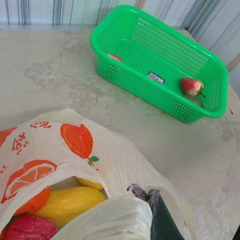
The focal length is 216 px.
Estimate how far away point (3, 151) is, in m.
0.26
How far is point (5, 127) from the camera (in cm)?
40.0
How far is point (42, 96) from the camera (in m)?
0.47
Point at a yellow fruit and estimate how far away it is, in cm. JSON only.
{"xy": [69, 202], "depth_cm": 33.1}
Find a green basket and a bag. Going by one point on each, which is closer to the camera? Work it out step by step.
Green basket: at (136, 78), depth ≈ 49.9 cm
Bag: at (81, 144), depth ≈ 27.6 cm
Comparison: 27.6 < 49.9
Closer: bag
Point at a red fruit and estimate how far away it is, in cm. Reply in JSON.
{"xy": [22, 237], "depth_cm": 25.9}
